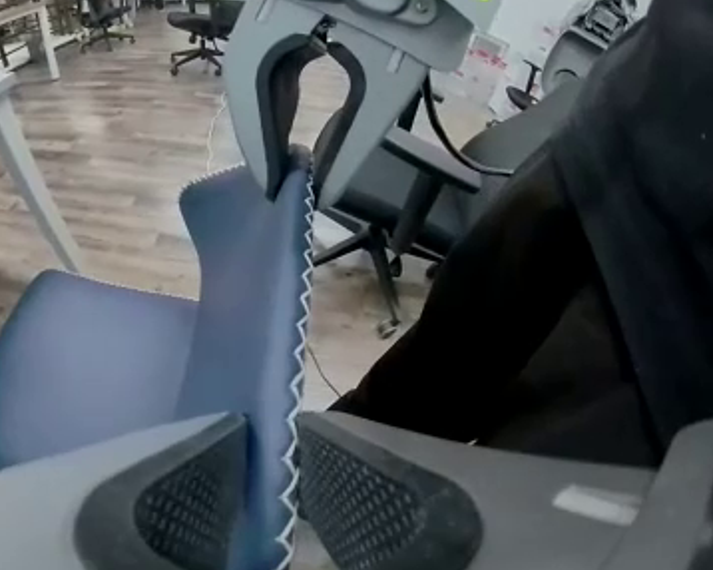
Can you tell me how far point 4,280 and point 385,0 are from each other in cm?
149.2

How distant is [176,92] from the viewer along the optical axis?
171.2 centimetres

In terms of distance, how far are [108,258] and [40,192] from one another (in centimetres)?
51.2

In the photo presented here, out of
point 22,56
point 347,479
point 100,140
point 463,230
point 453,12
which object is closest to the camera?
point 347,479

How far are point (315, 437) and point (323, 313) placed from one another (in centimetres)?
98.0

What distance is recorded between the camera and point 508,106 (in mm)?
3025

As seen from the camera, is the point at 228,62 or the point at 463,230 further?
the point at 463,230

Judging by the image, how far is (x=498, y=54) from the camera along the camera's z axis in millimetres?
3295

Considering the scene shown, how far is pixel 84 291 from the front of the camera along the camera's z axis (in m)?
0.431

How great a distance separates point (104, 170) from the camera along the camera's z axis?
1.123 metres

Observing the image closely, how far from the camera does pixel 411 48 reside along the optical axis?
12.2 centimetres

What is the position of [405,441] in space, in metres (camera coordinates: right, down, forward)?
(0.014, 0.041, 0.078)

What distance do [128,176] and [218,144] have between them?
548mm

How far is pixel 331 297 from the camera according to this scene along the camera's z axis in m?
1.111

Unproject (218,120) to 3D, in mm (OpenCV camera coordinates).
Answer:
(-841, -1074, 1618)

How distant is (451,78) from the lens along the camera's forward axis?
126.66 inches

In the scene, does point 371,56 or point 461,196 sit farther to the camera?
point 461,196

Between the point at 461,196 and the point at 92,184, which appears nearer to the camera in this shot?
the point at 461,196

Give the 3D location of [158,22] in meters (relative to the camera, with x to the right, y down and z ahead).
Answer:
(-2.588, -3.863, 2.774)

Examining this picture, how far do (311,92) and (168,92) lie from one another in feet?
3.770

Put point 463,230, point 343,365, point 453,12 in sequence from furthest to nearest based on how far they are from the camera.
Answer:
point 343,365 → point 463,230 → point 453,12

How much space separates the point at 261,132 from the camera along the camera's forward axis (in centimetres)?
14.7

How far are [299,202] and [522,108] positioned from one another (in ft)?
9.972
